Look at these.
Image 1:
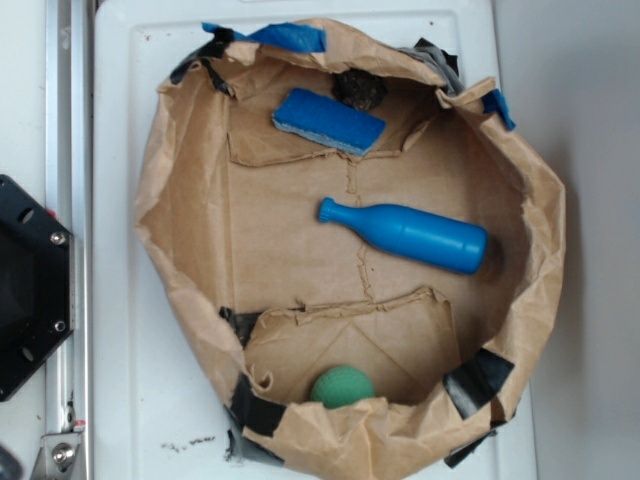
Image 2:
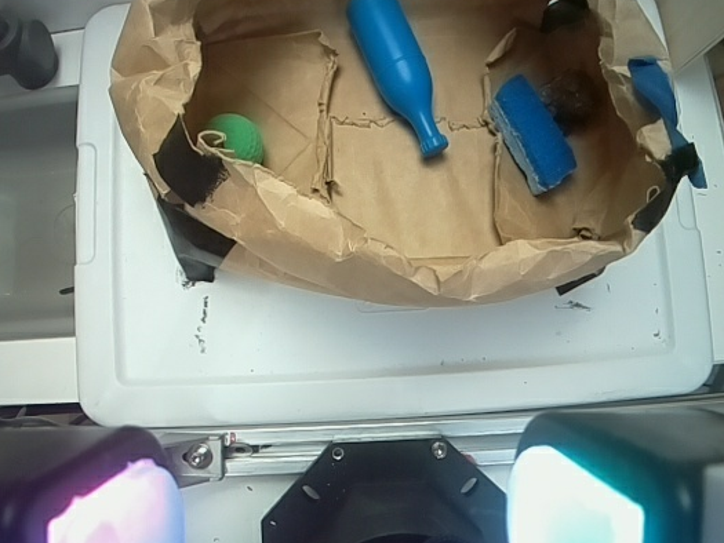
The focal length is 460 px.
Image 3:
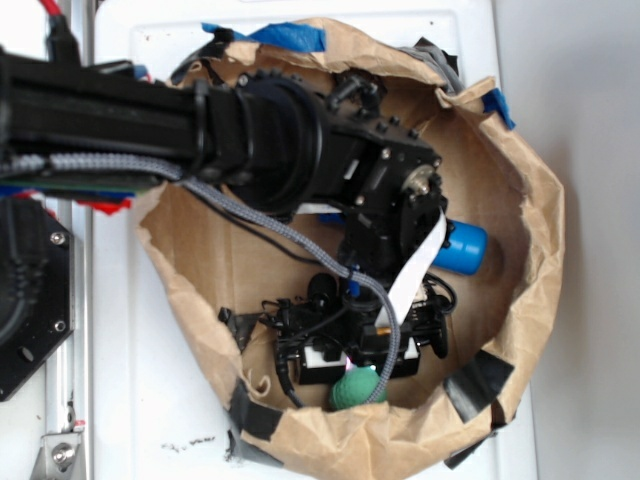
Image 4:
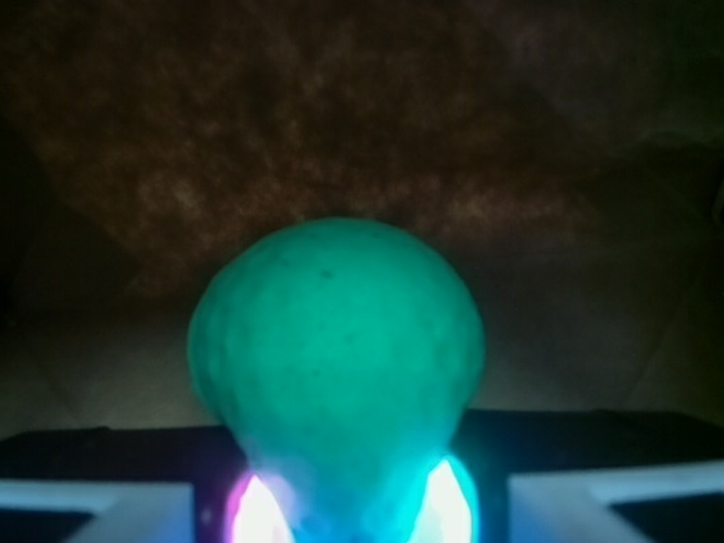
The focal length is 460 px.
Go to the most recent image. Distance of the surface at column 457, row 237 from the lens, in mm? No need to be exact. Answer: approximately 88 millimeters
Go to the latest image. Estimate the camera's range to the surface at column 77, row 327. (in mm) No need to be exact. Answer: approximately 86 millimeters
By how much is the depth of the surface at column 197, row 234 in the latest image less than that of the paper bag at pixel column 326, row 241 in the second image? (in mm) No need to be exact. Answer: 78 millimeters
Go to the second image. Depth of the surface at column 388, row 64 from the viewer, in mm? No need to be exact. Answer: approximately 279 millimeters
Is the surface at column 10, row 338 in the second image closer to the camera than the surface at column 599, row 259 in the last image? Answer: no
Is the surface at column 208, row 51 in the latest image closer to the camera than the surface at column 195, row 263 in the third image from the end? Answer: yes
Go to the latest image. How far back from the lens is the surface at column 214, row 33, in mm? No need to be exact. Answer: approximately 67 millimeters
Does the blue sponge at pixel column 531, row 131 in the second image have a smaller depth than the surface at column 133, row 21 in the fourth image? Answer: no
